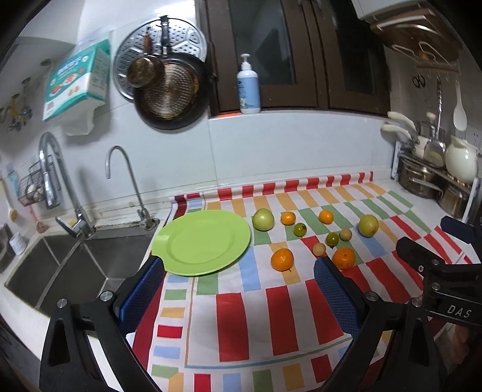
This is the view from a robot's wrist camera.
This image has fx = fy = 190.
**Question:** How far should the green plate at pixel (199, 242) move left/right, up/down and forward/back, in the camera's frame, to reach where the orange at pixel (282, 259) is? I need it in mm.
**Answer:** 158 right, 7 down, 101 back

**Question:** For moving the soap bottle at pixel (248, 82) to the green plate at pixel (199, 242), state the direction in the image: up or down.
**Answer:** down

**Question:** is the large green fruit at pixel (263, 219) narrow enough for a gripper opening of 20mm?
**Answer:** nope

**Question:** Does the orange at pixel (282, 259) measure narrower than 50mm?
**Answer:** yep

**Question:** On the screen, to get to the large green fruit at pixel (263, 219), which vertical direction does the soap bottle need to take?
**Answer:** down

